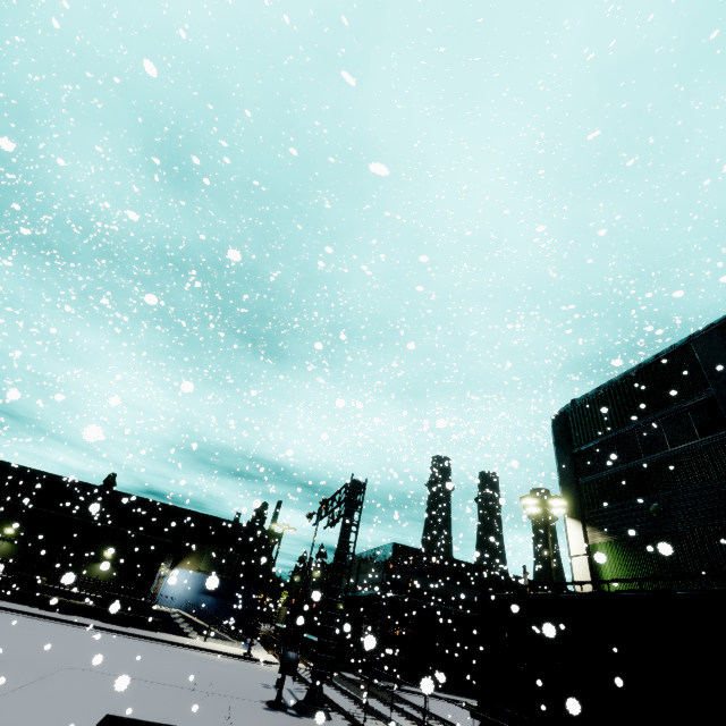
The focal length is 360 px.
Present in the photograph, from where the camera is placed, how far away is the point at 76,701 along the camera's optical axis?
9.71 m

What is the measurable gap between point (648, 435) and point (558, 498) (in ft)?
16.2

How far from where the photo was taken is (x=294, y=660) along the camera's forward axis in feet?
46.7

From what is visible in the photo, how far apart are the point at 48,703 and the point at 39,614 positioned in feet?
72.4

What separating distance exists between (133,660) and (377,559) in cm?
2735

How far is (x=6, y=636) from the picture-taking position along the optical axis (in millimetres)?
16906

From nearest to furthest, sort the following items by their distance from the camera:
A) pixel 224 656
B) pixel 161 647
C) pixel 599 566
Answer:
pixel 599 566
pixel 161 647
pixel 224 656

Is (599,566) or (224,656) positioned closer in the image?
(599,566)

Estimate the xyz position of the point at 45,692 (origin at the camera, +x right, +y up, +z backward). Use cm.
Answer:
(-863, -896, -988)

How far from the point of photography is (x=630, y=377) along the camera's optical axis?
1755 cm

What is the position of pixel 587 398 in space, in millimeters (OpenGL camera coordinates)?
(12006, -1915, -19453)

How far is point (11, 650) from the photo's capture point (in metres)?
14.7

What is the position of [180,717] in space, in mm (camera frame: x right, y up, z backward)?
(-5172, -10071, -10312)

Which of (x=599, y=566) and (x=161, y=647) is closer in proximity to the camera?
(x=599, y=566)

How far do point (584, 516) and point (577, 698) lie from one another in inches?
281

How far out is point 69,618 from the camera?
25.3 meters

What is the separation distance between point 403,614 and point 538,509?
20.4 meters

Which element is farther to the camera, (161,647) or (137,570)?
(137,570)

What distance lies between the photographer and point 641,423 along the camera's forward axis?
53.3 ft

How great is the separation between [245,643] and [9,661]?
98.7 ft

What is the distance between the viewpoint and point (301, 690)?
765 inches

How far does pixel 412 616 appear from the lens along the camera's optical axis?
34844 millimetres

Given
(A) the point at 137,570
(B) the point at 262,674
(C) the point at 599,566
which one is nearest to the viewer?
(C) the point at 599,566
